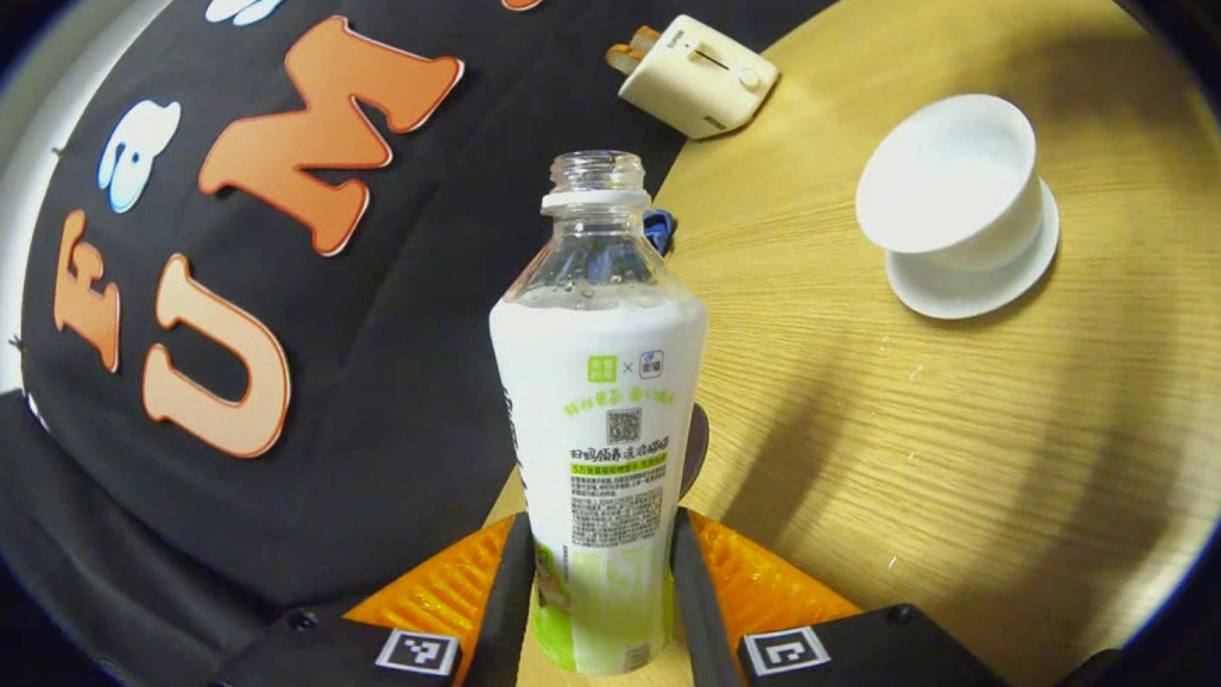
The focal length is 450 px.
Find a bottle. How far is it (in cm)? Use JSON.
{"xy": [600, 324], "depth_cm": 8.7}
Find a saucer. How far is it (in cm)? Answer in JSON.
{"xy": [948, 293], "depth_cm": 10.9}
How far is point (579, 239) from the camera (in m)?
0.10
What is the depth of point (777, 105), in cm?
38.2
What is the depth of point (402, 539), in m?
0.59
